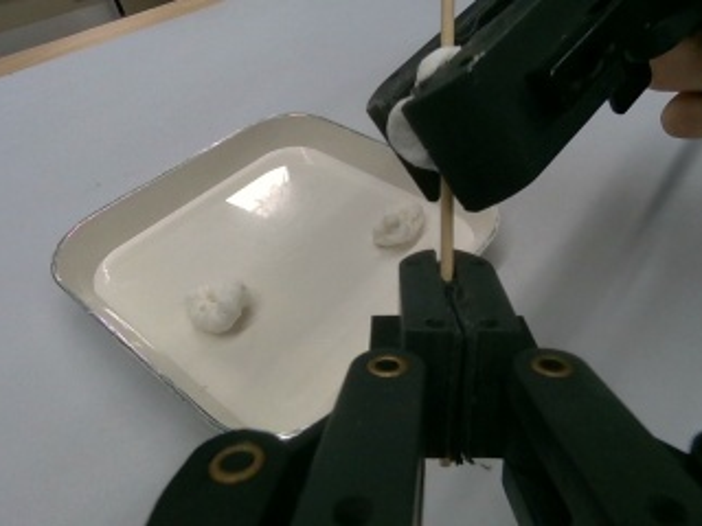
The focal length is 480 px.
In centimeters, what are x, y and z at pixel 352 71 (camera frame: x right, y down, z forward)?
(0.2, -13.9, 34.5)

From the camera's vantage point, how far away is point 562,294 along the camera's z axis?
19.5cm

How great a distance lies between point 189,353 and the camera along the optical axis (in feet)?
0.619

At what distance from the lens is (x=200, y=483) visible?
5.6cm

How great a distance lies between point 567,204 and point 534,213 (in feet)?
0.064

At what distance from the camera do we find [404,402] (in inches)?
2.49

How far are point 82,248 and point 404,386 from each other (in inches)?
7.73

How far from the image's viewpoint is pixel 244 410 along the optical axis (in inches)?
6.71

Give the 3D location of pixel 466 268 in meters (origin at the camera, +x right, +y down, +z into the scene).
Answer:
(0.024, 0.001, 0.096)

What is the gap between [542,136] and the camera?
0.259 feet

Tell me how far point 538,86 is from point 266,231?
17.1cm

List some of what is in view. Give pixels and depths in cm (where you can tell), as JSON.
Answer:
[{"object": "white rectangular tray", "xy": [128, 226], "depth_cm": 23.2}, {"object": "thin wooden skewer", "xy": [448, 226]}]

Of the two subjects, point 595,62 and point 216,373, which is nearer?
point 595,62

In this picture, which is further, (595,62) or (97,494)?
(97,494)

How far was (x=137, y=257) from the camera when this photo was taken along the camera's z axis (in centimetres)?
22.7

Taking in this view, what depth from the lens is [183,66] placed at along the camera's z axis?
364 millimetres

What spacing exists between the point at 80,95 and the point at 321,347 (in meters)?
0.277

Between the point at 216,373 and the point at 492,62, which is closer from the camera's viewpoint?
the point at 492,62
